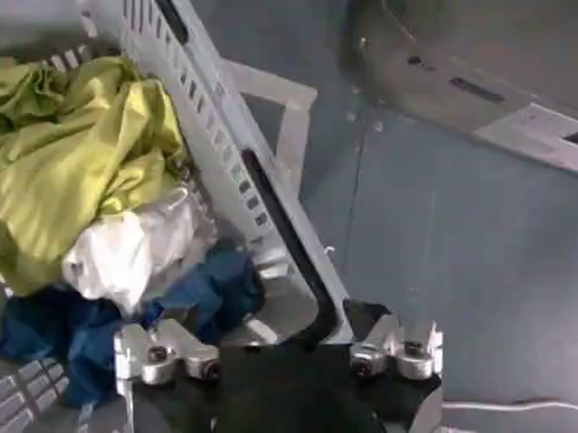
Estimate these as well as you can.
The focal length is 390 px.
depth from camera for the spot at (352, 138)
approx. 25.1 in

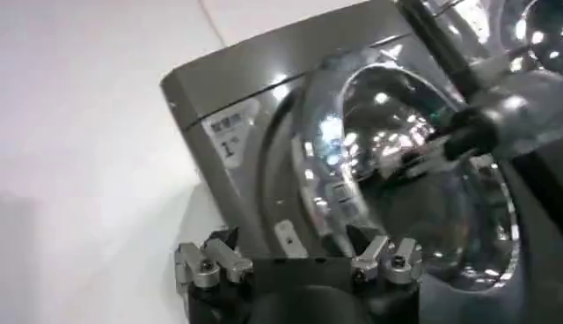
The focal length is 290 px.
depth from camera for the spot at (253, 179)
approx. 23.0 in

